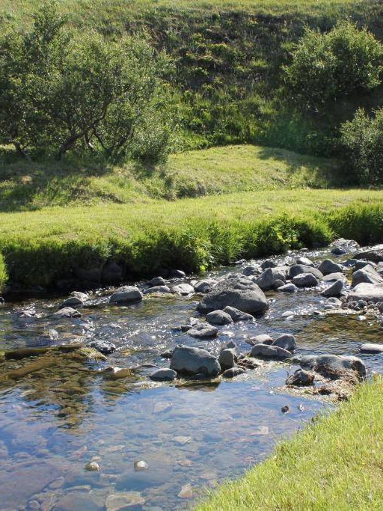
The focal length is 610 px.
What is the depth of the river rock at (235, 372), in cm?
959.4
